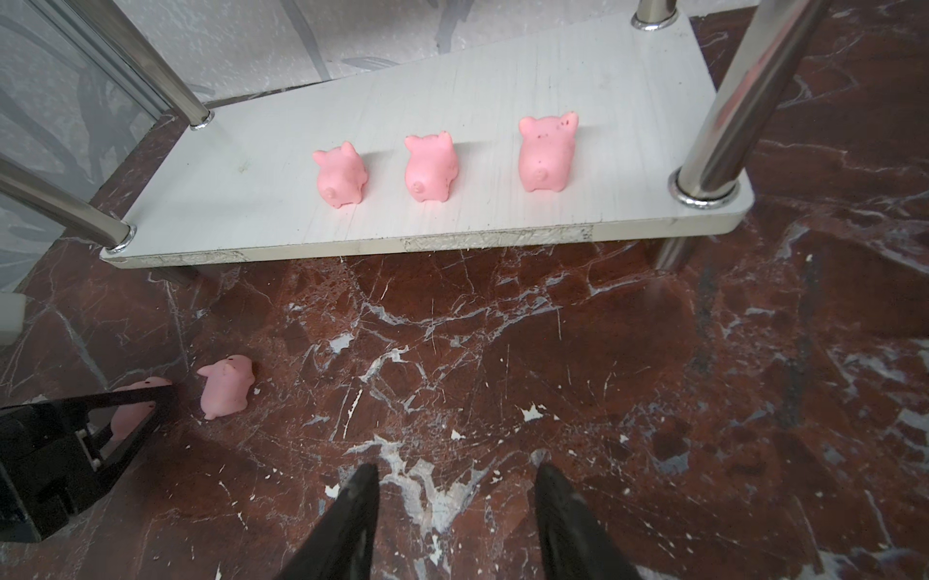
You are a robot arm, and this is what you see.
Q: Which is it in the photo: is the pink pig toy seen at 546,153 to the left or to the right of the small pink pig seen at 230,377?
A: right
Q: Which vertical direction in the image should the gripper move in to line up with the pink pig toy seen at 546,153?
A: up
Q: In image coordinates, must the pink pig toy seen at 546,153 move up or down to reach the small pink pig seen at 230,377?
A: down
